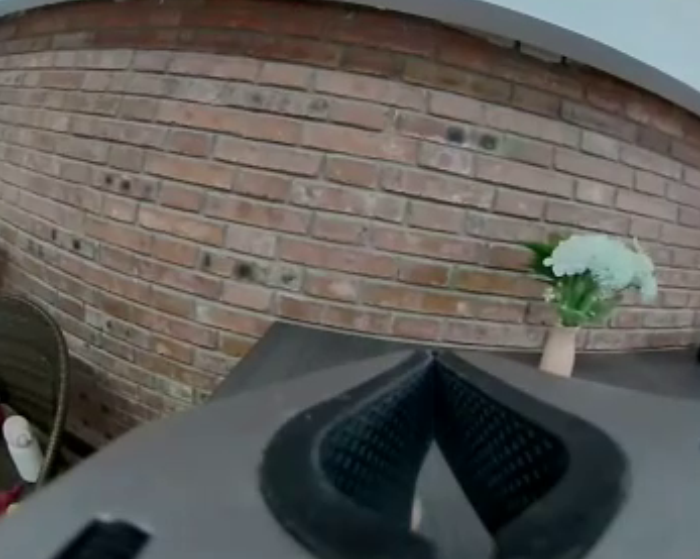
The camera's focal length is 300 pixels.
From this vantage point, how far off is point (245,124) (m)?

The depth is 0.581 meters.

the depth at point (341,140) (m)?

Roughly 0.564 meters from the viewpoint.

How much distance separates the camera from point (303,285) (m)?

0.649 meters, roughly.

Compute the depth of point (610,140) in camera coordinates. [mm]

The camera is 479 millimeters from point (610,140).

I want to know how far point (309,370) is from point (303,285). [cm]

My estimate is 19.1 centimeters.

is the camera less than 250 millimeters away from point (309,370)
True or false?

false

